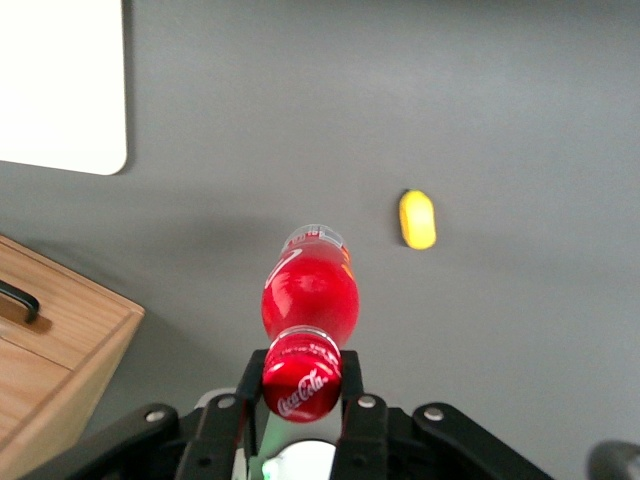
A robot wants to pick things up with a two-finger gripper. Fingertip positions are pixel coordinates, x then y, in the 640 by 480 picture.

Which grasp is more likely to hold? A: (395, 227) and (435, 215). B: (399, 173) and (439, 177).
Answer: A

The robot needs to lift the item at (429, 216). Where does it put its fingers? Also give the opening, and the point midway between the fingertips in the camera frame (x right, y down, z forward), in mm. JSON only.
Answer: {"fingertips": [[394, 220], [436, 214]], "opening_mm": 61, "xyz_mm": [130, -33, 556]}

